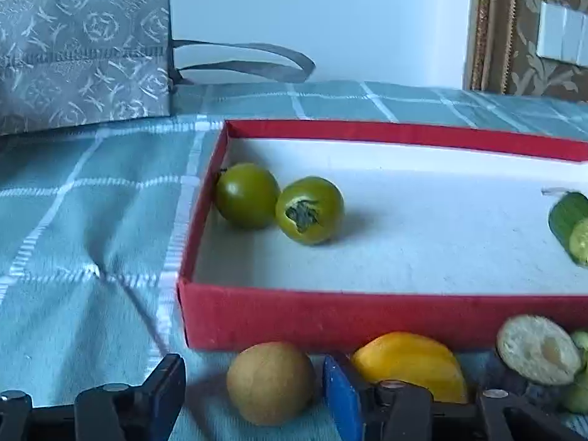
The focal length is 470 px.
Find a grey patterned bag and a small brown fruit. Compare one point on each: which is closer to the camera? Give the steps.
Grey patterned bag: pixel (48, 62), depth: about 37.2 cm
Small brown fruit: pixel (271, 379), depth: about 14.3 cm
Compare the depths: 14.3 < 37.2
Answer: small brown fruit
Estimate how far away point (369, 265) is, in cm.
22.8
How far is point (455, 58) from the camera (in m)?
0.62
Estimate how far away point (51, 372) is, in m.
0.17
